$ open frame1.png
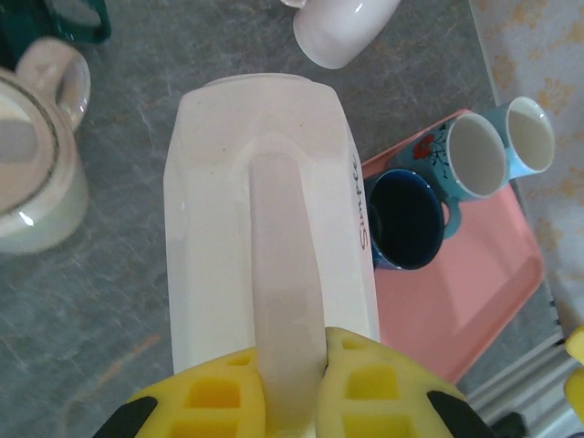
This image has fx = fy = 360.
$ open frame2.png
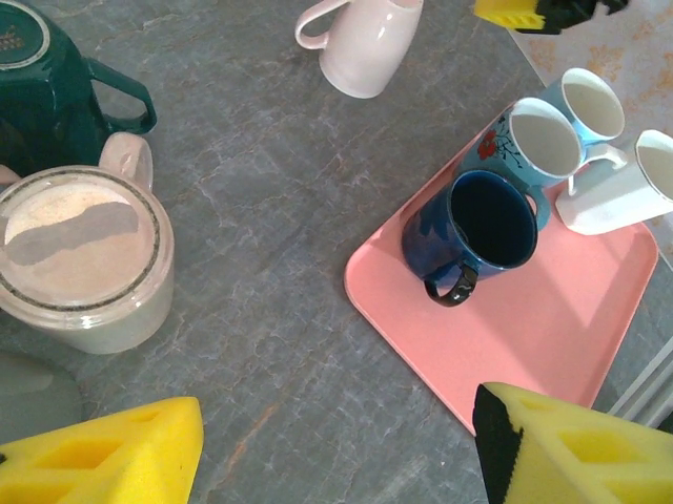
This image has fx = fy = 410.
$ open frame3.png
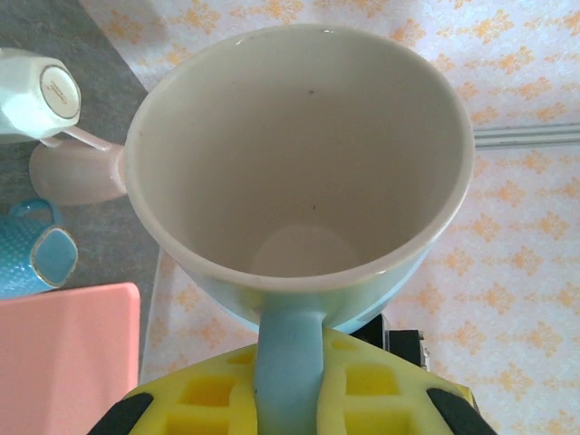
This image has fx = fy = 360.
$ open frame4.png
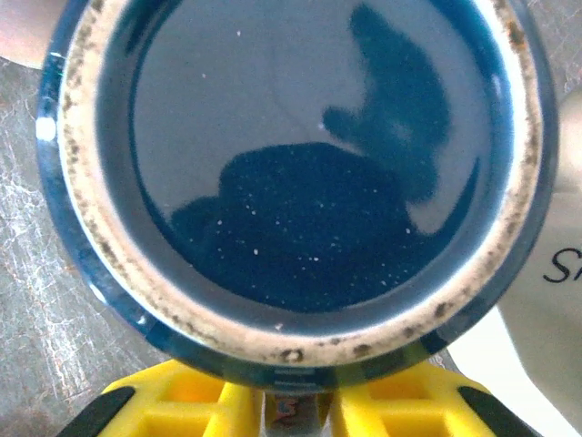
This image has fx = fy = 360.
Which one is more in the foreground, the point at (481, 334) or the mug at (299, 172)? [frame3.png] The mug at (299, 172) is in front.
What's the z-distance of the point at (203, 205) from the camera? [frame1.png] Its depth is about 4.3 inches.
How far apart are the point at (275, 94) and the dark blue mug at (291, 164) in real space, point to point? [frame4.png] That's roughly 0.4 inches.
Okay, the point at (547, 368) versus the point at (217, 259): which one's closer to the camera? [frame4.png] The point at (217, 259), it seems.
